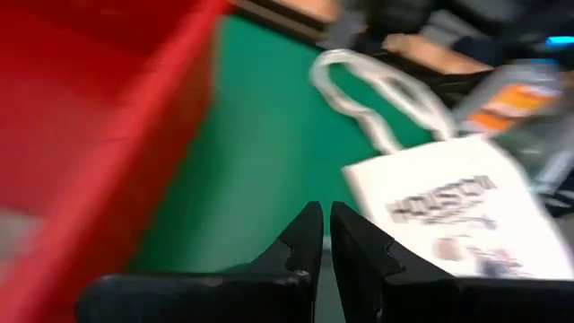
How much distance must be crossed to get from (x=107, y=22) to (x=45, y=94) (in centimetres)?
12.3

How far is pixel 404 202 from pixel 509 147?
260 mm

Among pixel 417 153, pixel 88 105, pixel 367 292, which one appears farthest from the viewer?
pixel 417 153

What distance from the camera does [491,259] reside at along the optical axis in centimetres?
41.3

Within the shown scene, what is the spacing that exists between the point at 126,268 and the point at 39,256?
194 millimetres

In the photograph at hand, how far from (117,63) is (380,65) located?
1.421 feet

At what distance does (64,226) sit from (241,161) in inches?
10.41

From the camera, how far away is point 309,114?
1.522ft

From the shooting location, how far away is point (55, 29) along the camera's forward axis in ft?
1.320

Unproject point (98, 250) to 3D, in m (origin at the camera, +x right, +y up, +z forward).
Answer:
(-0.138, -0.062, 0.208)

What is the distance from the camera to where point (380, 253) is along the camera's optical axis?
0.066 meters

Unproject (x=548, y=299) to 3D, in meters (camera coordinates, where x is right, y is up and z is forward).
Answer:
(0.030, -0.016, 0.034)

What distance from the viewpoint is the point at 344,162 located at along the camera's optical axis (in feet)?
1.432

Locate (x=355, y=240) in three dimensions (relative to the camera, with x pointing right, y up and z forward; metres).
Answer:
(0.017, -0.019, 0.073)

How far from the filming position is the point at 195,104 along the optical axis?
1.137 feet

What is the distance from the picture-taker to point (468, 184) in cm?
46.3

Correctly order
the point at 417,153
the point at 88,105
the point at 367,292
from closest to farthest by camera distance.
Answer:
the point at 367,292 → the point at 88,105 → the point at 417,153

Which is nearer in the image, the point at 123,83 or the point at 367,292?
the point at 367,292

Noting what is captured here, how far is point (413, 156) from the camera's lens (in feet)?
1.526

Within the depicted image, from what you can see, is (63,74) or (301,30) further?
(301,30)

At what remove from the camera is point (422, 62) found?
564 mm

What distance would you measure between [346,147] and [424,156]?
13.4 centimetres
